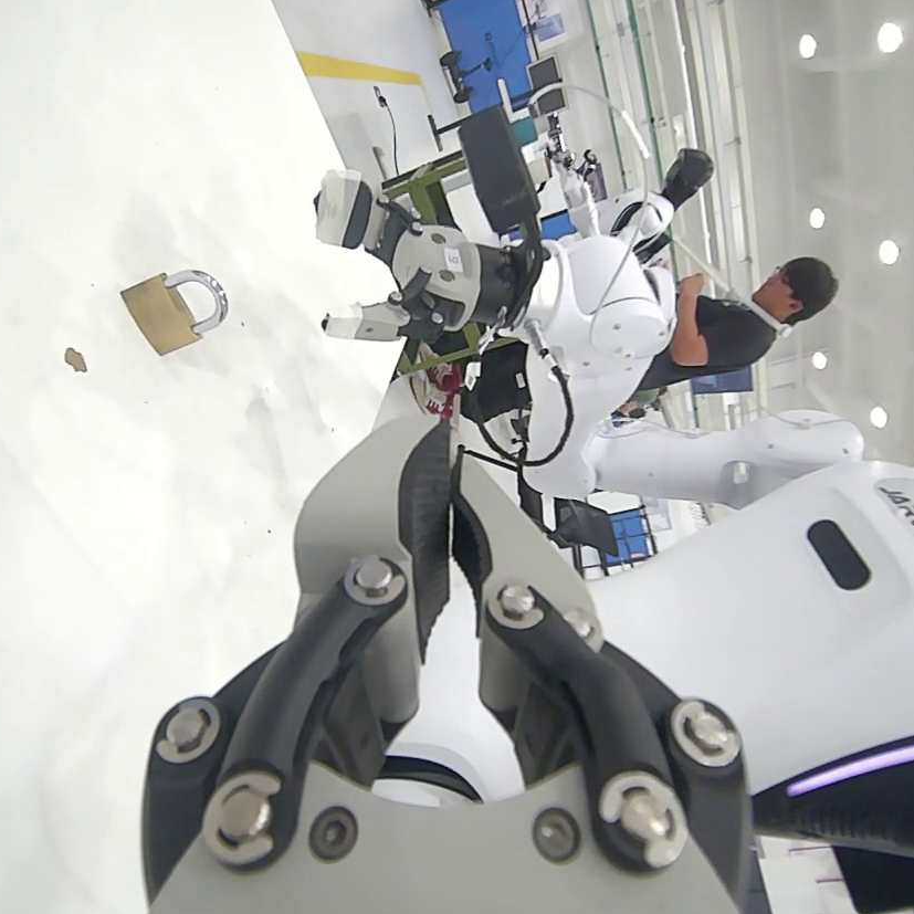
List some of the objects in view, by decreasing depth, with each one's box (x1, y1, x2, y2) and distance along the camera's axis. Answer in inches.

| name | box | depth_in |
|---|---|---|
| black computer monitor | [528, 56, 566, 116] | 156.4 |
| brass padlock | [122, 270, 229, 356] | 12.7 |

